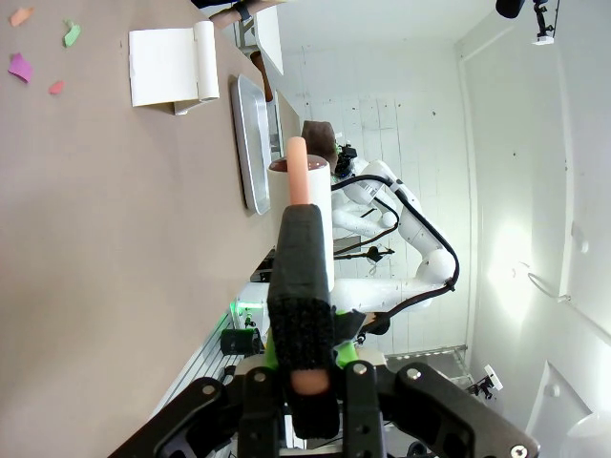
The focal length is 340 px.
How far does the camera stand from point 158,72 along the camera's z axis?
0.360 meters

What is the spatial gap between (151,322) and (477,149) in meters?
4.177

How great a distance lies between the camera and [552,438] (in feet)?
6.538

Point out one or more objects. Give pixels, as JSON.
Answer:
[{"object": "lint roller", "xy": [318, 196]}]

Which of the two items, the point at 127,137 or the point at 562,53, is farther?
the point at 562,53

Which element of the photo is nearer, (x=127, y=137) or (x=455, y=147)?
(x=127, y=137)

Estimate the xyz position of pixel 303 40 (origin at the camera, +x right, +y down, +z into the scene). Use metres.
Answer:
(-0.111, -2.577, 3.781)

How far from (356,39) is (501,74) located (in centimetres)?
187.9

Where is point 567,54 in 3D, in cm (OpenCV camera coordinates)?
(180.5, -135.7, 167.1)

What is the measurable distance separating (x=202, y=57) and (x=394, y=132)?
406.4 cm

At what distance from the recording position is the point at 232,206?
736 millimetres

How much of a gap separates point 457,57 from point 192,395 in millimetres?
4832

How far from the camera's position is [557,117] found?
2004mm

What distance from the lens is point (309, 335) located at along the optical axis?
0.101 meters

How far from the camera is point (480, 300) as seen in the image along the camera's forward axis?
3.902 metres

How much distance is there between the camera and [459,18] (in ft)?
9.701

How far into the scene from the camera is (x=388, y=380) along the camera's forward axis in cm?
10.7

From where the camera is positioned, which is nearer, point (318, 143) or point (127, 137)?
point (127, 137)
